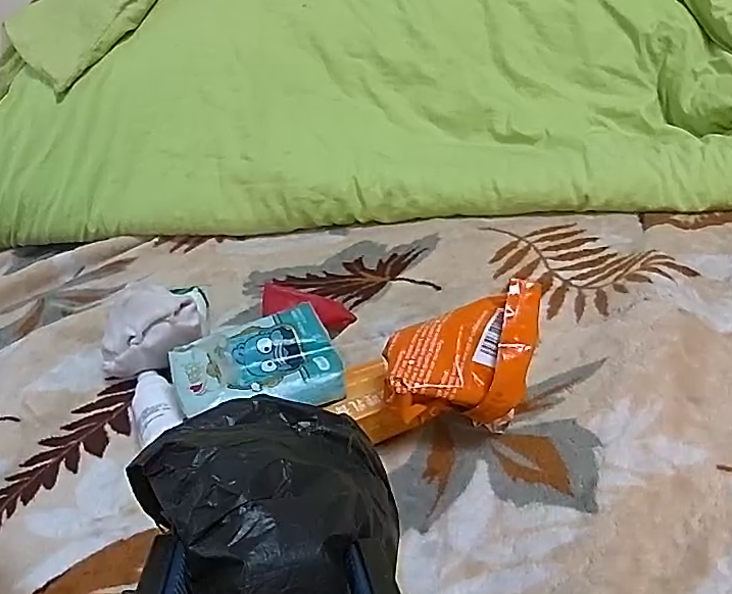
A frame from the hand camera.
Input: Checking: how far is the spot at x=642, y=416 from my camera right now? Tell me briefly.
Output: Measured from the camera, the spot at x=642, y=416 is 10.8 inches away.
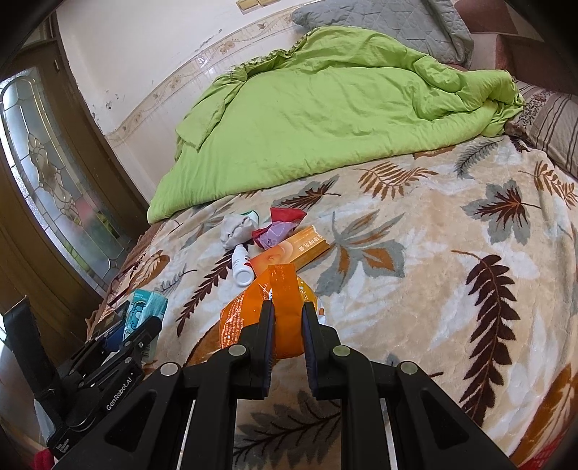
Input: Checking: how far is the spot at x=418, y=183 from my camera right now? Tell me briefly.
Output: Measured from the camera, the spot at x=418, y=183 is 11.1 inches away.
